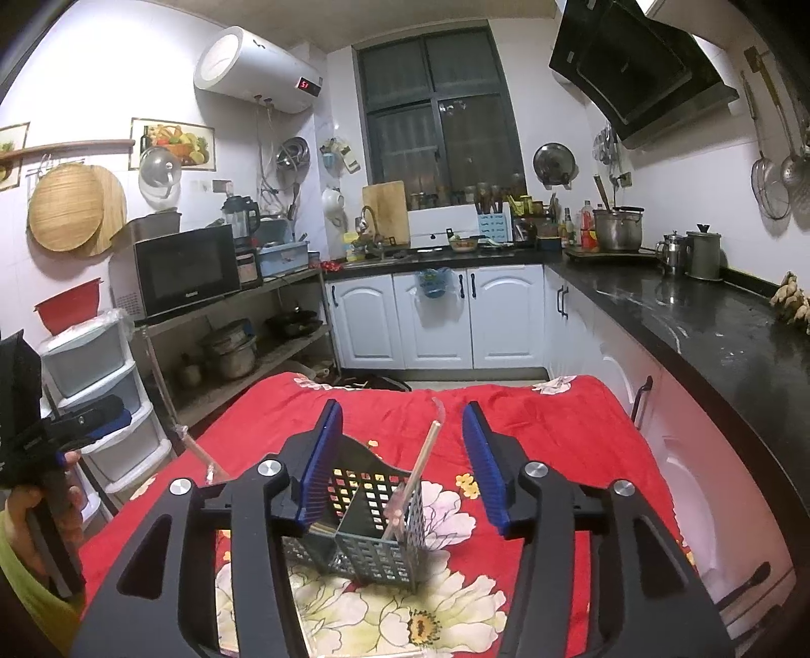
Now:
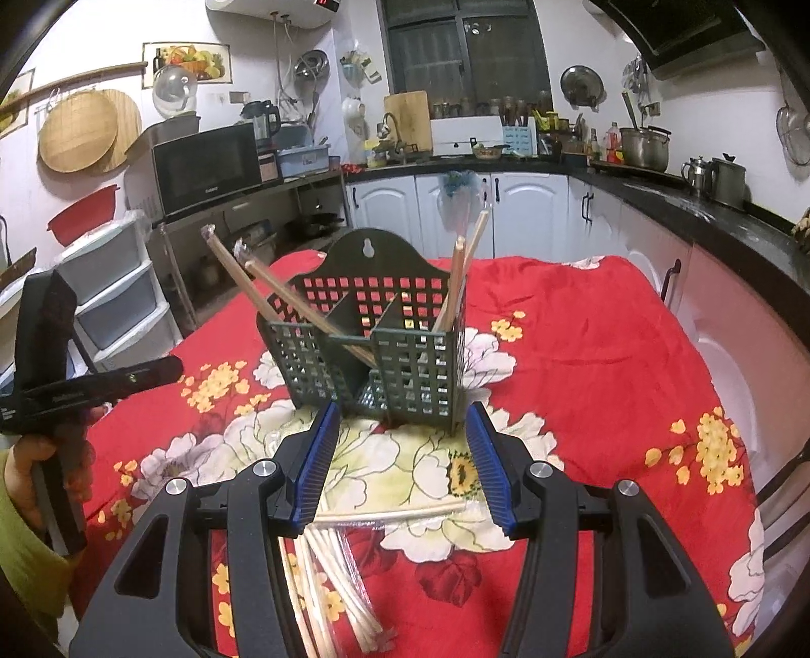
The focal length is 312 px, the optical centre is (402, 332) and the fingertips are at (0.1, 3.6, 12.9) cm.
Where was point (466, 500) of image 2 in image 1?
[423, 648]
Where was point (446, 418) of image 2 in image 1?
[407, 582]
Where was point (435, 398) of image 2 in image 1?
[395, 572]
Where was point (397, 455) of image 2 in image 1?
[365, 613]
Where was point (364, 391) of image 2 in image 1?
[335, 557]
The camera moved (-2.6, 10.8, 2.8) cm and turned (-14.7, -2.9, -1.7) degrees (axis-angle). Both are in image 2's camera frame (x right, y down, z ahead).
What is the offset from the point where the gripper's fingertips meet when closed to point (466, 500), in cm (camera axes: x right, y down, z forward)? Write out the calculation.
In image 1: (423, 648)
Lens distortion: too large to triangulate
Depth by eye: about 20.5 cm
Right of the camera: about 4.8 cm
Down from the camera: about 12.5 cm
Offset = (right, down, depth) - fingertips = (4.8, 12.5, 20.5) - (0.1, 3.6, 12.9) = (4.7, 8.9, 7.6) cm
Between the fingers? no
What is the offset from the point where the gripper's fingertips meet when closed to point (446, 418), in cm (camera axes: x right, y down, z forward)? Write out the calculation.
In image 1: (407, 582)
Lens distortion: too large to triangulate
Depth by eye: about 26.1 cm
Right of the camera: about 3.8 cm
Down from the camera: about 7.4 cm
Offset = (right, down, depth) - fingertips = (3.8, 7.4, 26.1) - (0.1, 3.6, 12.9) = (3.7, 3.8, 13.2) cm
Between the fingers? no
